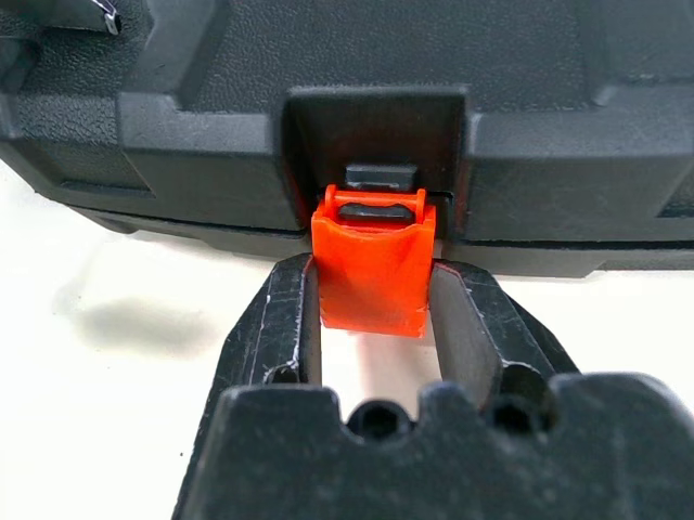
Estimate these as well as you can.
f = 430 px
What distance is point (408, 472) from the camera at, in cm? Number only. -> 4.5
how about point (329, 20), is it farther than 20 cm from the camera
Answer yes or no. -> no
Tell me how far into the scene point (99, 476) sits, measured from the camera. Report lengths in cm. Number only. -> 11.8
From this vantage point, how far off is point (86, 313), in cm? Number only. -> 14.3
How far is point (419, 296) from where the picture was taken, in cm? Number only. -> 10.3
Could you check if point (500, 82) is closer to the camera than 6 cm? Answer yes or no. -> no
